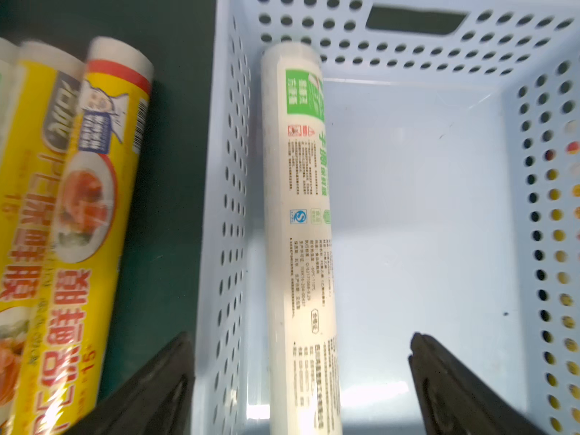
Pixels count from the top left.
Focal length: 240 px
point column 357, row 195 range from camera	203 mm.
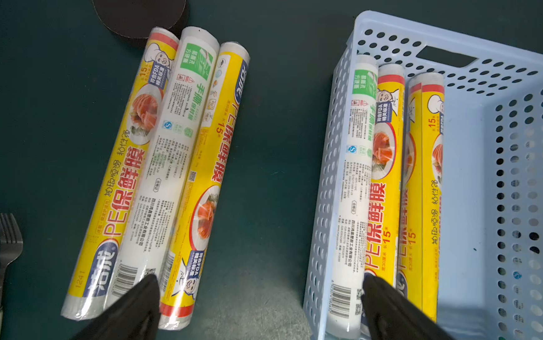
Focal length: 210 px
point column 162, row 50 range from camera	244 mm.
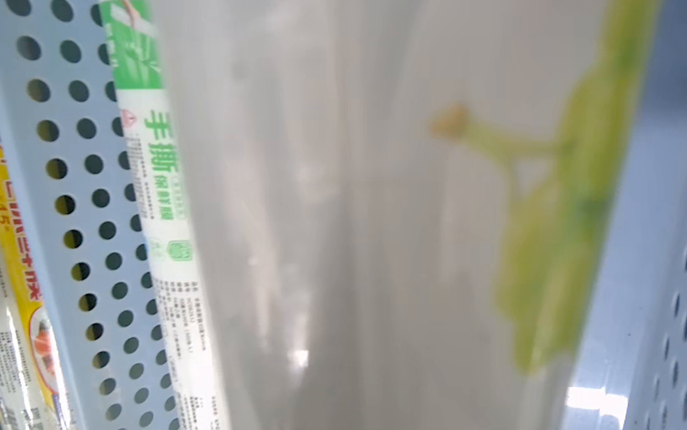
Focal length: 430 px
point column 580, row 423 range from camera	172 mm.
